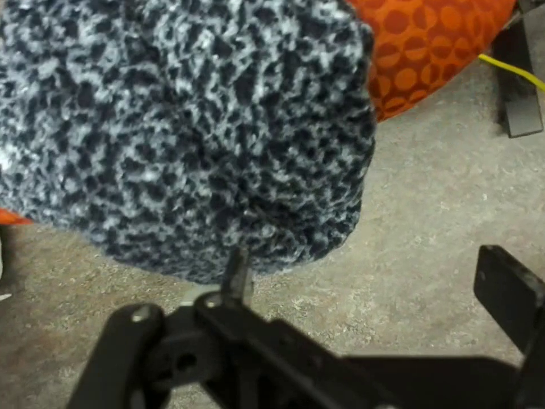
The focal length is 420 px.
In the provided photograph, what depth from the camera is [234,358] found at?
98 millimetres

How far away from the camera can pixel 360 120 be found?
0.211 metres

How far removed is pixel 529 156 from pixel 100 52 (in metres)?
1.138

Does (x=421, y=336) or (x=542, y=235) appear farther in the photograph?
(x=421, y=336)

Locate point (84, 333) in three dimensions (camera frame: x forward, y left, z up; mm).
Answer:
(1615, 719, -496)

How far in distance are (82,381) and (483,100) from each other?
1.187 meters

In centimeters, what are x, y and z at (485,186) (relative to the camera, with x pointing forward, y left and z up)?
(111.1, -57.4, 4.8)

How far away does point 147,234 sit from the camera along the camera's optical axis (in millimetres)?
234

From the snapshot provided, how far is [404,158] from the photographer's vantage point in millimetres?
1164

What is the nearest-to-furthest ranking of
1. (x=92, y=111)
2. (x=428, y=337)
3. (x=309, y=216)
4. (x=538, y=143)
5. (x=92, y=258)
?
(x=92, y=111)
(x=309, y=216)
(x=538, y=143)
(x=428, y=337)
(x=92, y=258)

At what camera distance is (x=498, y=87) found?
1.053 metres

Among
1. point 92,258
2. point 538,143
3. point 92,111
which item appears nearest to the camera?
point 92,111

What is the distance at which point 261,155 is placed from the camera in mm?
217

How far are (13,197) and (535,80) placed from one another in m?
0.877

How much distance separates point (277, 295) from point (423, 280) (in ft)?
1.469

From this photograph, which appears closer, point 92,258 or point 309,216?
point 309,216

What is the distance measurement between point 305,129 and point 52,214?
0.178 m

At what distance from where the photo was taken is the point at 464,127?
1101 mm

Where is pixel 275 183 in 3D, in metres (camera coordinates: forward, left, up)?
(0.229, -0.001, 0.011)

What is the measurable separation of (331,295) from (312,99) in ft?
3.769

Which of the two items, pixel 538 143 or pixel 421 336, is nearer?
pixel 538 143

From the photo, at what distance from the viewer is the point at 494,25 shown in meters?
0.236

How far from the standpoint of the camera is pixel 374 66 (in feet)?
0.735
